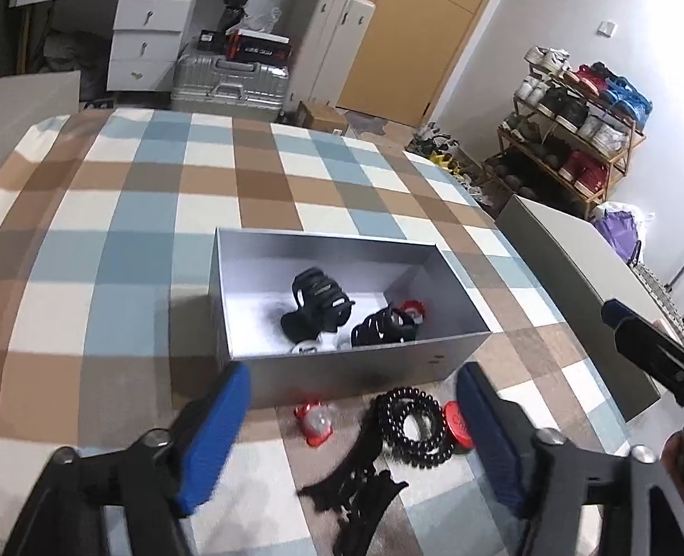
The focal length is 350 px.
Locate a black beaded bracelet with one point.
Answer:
(415, 429)

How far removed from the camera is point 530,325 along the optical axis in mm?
371

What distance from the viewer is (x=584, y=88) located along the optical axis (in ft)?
3.51

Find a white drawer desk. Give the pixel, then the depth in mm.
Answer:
[148,33], 1065 mm

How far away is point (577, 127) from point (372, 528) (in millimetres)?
1612

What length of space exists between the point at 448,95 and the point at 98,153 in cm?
247.2

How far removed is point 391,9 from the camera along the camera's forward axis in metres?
1.67

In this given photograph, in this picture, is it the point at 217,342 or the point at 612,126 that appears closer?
the point at 217,342

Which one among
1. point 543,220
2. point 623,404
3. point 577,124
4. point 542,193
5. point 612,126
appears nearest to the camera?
point 623,404

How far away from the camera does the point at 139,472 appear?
0.189 ft

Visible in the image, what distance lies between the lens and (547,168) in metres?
1.33

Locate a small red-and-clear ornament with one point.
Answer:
(316, 420)

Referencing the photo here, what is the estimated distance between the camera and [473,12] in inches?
68.66

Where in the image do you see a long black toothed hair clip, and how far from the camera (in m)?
(365, 517), 0.165 m

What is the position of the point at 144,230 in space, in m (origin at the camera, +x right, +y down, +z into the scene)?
(-0.174, -0.041, 0.271)

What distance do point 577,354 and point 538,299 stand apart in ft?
0.31

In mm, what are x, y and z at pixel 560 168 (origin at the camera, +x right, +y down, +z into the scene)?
(967, -491, 1283)

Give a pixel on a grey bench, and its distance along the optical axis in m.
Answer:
(580, 289), 0.427 m

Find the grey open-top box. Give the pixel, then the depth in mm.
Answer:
[353,366], 196 mm

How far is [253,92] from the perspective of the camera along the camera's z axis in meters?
1.25

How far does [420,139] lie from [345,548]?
6.955ft

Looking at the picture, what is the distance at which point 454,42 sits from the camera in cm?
191.4

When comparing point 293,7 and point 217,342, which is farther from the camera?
point 293,7
